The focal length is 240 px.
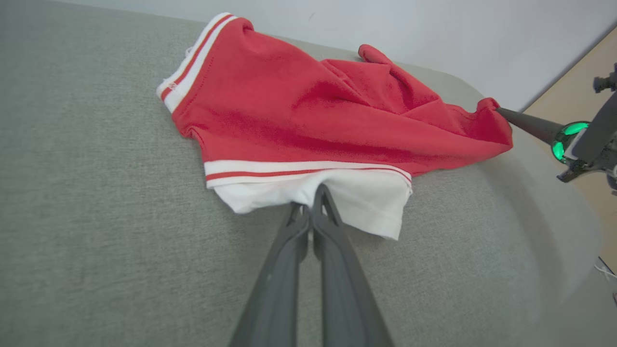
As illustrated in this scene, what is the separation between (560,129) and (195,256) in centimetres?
40.7

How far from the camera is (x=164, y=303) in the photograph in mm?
109

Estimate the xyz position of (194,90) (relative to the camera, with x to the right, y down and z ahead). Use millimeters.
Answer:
(-75, -51, 155)

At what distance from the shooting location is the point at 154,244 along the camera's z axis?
0.397 ft

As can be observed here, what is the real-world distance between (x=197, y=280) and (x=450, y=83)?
0.600m

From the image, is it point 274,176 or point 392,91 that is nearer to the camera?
point 274,176

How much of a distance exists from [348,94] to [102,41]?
228 mm

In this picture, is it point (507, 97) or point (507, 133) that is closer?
point (507, 133)

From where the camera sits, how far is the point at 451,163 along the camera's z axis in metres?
0.256

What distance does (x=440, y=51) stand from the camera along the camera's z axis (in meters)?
0.703

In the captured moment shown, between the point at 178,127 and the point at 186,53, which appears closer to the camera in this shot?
the point at 178,127

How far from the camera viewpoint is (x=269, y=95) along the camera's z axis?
0.166 m

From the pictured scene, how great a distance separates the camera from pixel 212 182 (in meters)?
0.144

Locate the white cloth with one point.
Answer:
[366,203]

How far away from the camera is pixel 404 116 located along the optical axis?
0.245 m

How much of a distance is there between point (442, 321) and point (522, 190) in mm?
236

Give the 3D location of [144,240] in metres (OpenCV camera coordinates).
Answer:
(-0.085, 0.038, 0.120)

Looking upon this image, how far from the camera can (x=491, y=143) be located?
0.885 feet
